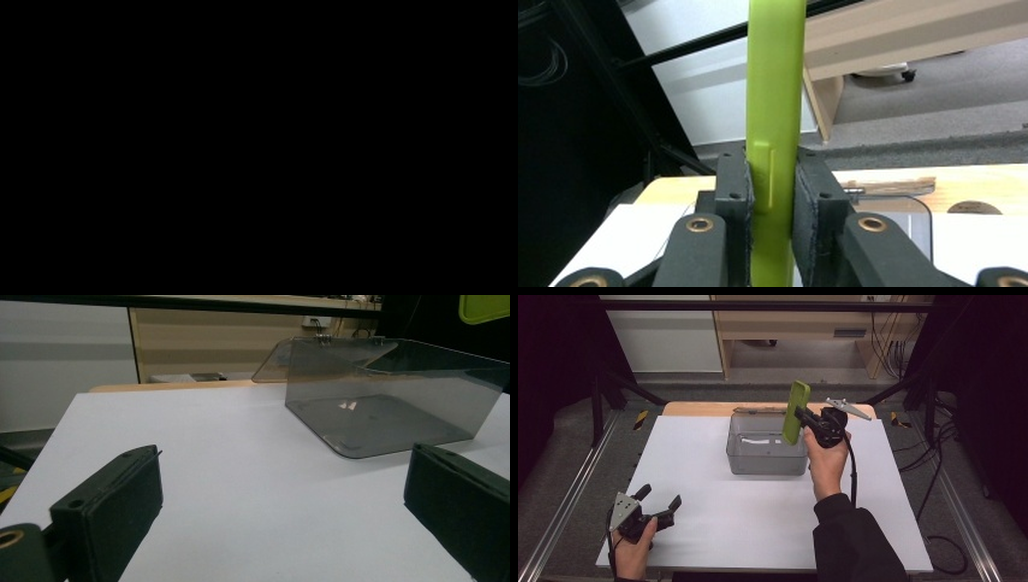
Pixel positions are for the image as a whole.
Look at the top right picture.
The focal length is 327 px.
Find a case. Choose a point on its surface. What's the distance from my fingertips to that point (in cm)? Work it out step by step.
Where the fingertips would meet: at (763, 172), depth ≈ 11.2 cm
Case: at (773, 124), depth ≈ 8.7 cm
Forward = object depth - fingertip depth = 8.7 - 11.2 = -2.5 cm
Right of the fingertips ≈ 0.1 cm
Down from the fingertips ≈ -1.4 cm
Straight-line distance = √(forward² + right² + down²) = √((-2.5)² + 0.1² + (-1.4)²) = 2.9 cm
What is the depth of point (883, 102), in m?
1.690
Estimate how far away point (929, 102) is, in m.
1.534
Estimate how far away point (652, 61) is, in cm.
132.8
